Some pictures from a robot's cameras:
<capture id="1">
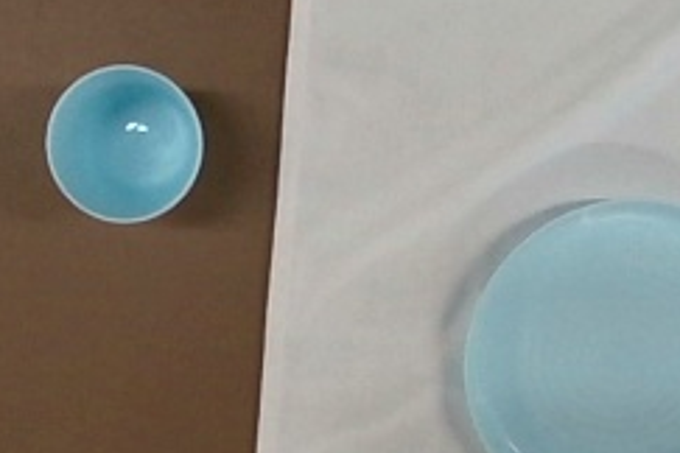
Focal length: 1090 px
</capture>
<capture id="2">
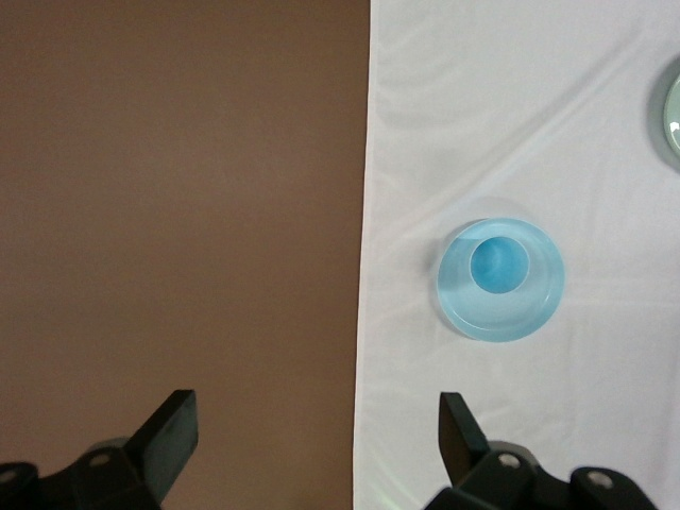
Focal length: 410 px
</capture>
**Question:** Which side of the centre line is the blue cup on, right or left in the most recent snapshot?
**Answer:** Right

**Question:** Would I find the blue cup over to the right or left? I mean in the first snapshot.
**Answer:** Left

